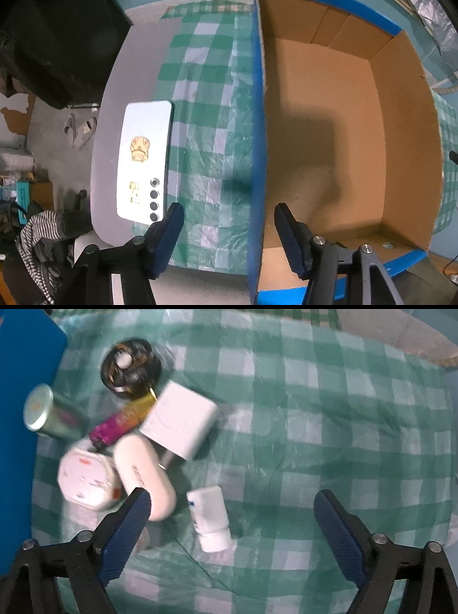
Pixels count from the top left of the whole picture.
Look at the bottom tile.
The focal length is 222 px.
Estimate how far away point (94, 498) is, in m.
0.160
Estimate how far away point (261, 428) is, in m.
0.196
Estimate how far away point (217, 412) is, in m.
0.181
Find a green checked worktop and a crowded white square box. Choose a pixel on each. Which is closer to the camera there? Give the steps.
Green checked worktop: pixel (312, 422), depth ≈ 19.7 cm
Crowded white square box: pixel (179, 422), depth ≈ 17.0 cm
Compare the depths: 17.0 < 19.7
Answer: crowded white square box
